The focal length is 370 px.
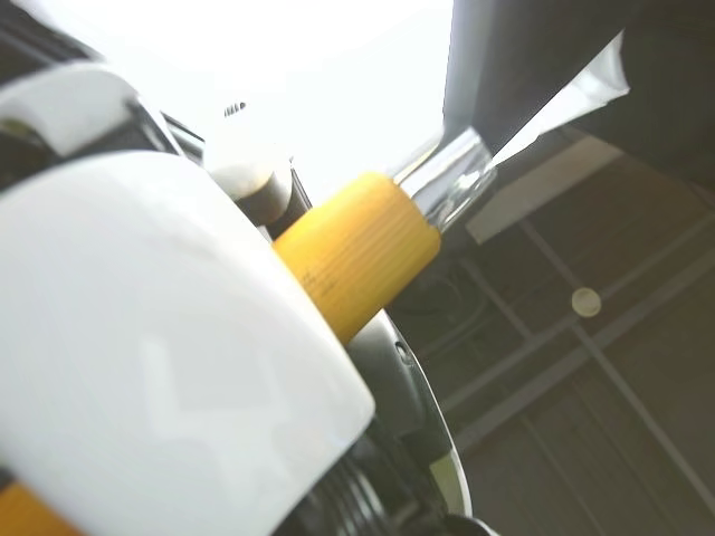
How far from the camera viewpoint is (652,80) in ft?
2.080

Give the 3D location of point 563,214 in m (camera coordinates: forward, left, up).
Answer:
(2.394, -1.259, 0.565)

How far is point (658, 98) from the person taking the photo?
0.681 meters

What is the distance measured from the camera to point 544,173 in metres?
2.106

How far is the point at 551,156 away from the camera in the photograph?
211.1 cm

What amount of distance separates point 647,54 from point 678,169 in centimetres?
44.5

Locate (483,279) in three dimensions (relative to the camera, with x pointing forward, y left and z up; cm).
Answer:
(239.2, -71.9, 13.8)

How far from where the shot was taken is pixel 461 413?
2.265 m

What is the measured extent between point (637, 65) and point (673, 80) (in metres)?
0.111

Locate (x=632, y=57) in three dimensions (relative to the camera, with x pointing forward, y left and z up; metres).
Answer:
(0.575, -0.420, 0.392)

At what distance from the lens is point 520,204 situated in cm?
211.0

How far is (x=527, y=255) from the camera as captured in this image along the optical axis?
2376 millimetres

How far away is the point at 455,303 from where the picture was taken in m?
2.388

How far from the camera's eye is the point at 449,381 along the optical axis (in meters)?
2.310
